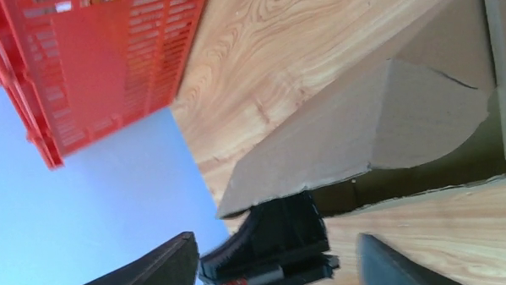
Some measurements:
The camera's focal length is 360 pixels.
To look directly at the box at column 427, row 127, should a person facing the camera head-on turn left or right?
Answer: left
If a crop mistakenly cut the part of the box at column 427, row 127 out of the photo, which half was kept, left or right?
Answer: left
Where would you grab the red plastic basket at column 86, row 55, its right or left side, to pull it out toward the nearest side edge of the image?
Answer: left
